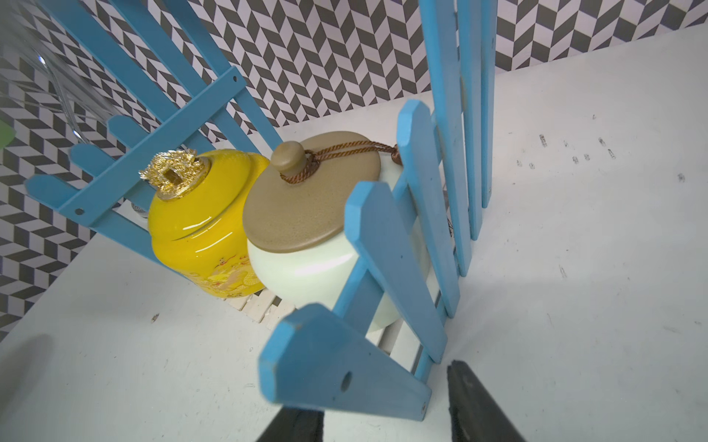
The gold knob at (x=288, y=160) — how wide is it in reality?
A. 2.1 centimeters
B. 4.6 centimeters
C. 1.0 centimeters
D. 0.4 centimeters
A. 2.1 centimeters

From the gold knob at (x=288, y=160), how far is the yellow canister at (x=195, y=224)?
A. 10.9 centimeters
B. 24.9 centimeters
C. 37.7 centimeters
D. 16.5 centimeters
A. 10.9 centimeters

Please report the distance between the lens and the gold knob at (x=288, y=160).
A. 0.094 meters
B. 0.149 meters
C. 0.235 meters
B. 0.149 meters

